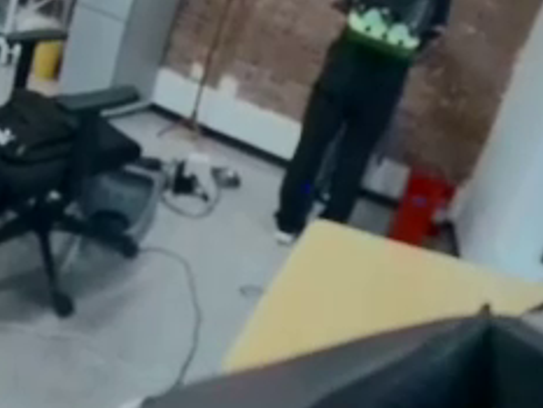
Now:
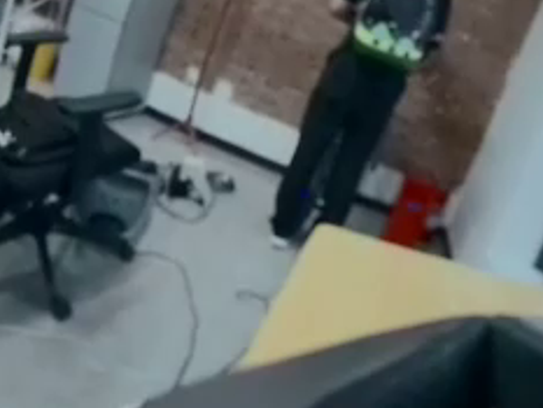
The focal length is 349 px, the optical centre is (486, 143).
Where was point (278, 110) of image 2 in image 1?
[283, 105]
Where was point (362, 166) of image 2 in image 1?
[366, 160]
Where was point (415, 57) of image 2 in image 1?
[411, 45]
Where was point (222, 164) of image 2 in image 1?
[227, 159]
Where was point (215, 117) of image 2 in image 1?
[220, 113]
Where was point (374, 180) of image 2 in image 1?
[380, 175]
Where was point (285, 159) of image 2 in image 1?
[289, 154]
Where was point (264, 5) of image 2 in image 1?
[267, 0]
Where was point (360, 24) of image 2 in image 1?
[353, 12]
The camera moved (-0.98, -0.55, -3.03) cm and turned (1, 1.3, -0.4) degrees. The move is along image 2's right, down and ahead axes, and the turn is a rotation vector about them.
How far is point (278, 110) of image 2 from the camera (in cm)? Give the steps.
Same point in image 1: (283, 105)
Lens distortion: too large to triangulate
Estimated depth: about 245.6 cm
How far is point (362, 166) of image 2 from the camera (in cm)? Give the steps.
Same point in image 1: (366, 160)
Lens distortion: small
With the camera's turn undone = (366, 160) rotated by (-1, -1.3, 0.4) degrees = (357, 165)
Parallax in x = 357 - 362 = -5 px, too small to triangulate
Estimated depth: about 175.9 cm
